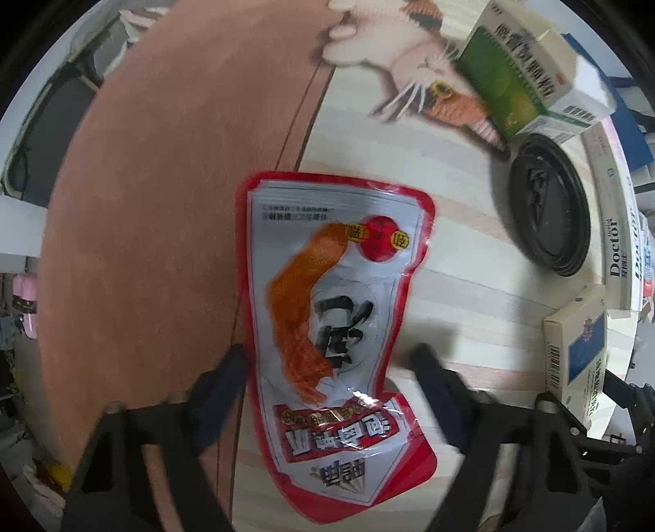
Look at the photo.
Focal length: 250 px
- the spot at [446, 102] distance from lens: 0.125 meters
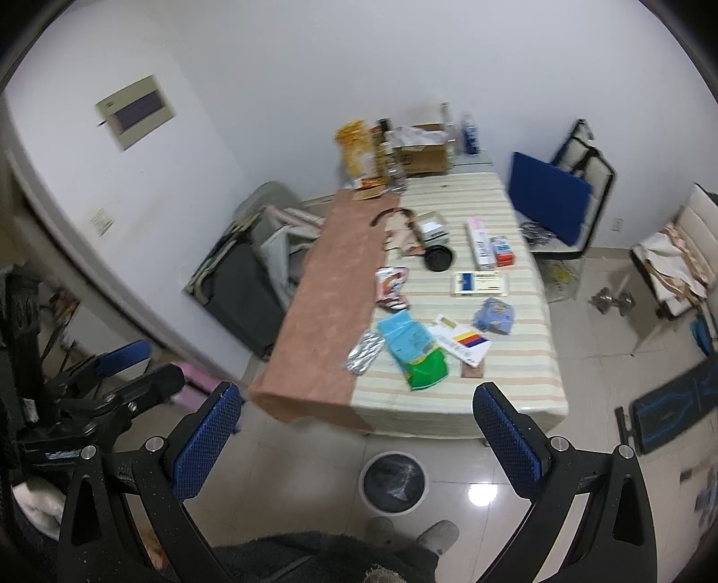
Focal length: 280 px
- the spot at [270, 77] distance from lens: 0.985 meters
